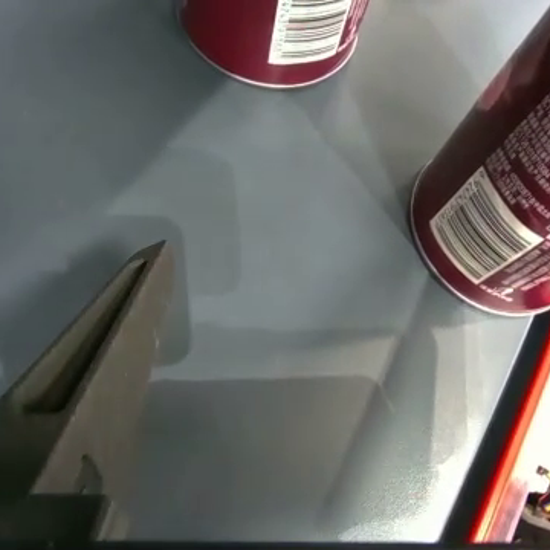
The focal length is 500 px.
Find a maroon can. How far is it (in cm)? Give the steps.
Location: (278, 43)
Opposite edges: (193, 44), (355, 44)
Apparent size = 355 - 193 = 162 px
True size ≈ 5.3 cm
Distance = focal length · true size / apparent size = 500 · 5.3 / 162 = 16.4 cm
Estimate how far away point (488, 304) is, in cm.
16.0
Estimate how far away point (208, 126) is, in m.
0.157
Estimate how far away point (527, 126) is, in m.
0.112
